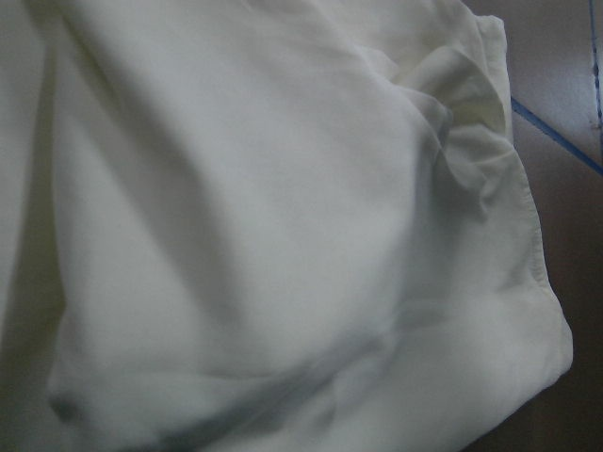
What's the camera's distance to the spot at pixel 490,207? Use millimeters.
302 millimetres
The spot at pixel 465,96 to the spot at pixel 518,354, how far? Use millimeters.
173 millimetres
Seen from the camera, which is farther off, the spot at pixel 294,72 or the spot at pixel 465,96?
the spot at pixel 465,96
In this image, is the spot at pixel 542,61 over 610 millimetres away from the camera? True or false?
false
